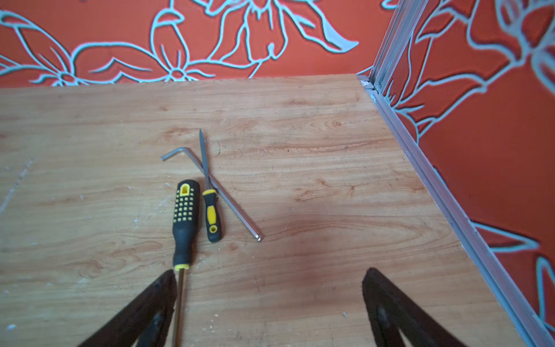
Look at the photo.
Which way should the camera pan to bring the large black-and-yellow screwdriver at (184, 222) to the middle of the frame: left or right?
left
Which side of the small screwdriver at (212, 216) is its near side to the gripper, right or left, as the camera sees it?
right
If grasping right here misses the hex key at (230, 202), should the retry be further to the left or right in the camera view?
left
